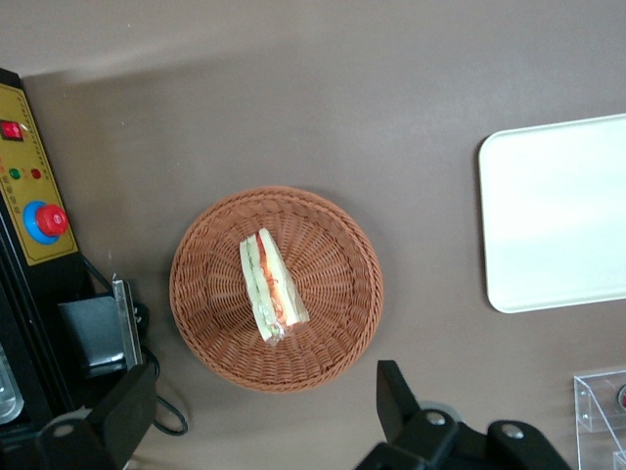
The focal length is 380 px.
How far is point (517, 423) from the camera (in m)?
0.100
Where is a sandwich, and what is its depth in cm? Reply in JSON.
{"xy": [279, 308], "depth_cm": 46.4}
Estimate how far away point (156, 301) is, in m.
0.584
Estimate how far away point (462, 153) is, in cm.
53.5
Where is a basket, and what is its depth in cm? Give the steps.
Location: (329, 255)
Opposite edges: (181, 241), (371, 337)
Apparent size = √((371 − 181)² + (337 − 241)²) = 213 px
Actual size ≈ 29.2 cm
Distance = focal length × actual size ÷ apparent size = 380 × 29.2 ÷ 213 = 52.1 cm
